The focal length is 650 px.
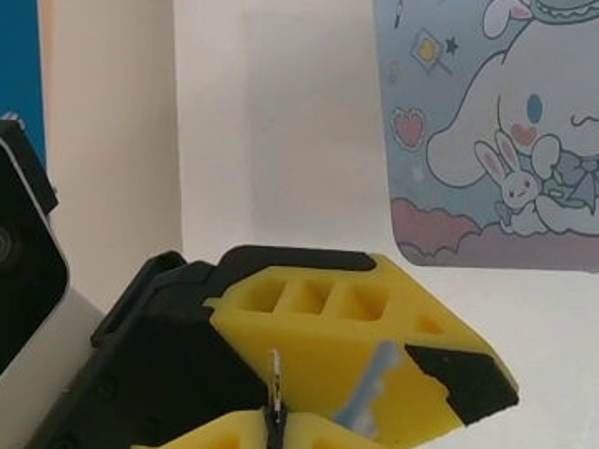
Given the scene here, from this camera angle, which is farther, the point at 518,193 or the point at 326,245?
the point at 326,245

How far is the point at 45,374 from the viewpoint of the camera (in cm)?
14.7

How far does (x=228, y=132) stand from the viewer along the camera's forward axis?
57.4 centimetres

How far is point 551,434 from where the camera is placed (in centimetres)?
28.6

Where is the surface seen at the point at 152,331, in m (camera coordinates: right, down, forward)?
(-0.035, 0.025, 0.153)

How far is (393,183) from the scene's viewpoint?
24.7 cm

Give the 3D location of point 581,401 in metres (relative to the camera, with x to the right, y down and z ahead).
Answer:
(0.114, 0.072, 0.271)

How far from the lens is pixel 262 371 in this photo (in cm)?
14.9

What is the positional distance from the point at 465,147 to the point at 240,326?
0.11m

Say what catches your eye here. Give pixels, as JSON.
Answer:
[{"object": "thin pale metal key", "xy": [275, 378]}]

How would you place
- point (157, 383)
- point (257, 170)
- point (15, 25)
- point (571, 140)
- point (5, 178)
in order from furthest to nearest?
point (15, 25) → point (257, 170) → point (571, 140) → point (157, 383) → point (5, 178)

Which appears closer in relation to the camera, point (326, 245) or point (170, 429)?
point (170, 429)

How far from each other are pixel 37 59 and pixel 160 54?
13.9cm

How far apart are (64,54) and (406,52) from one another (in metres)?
0.57

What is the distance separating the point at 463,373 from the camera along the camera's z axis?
125 mm

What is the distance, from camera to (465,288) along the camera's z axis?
1.069ft

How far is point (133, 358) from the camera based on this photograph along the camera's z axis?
0.490 feet

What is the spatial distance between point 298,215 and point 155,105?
0.36 metres
